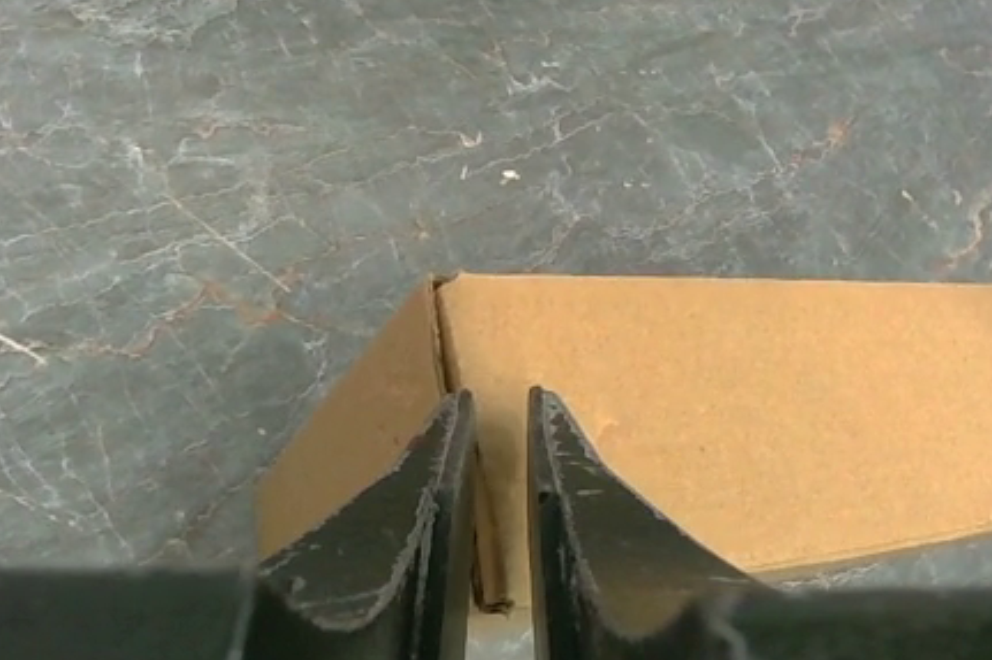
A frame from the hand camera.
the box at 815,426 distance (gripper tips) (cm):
7
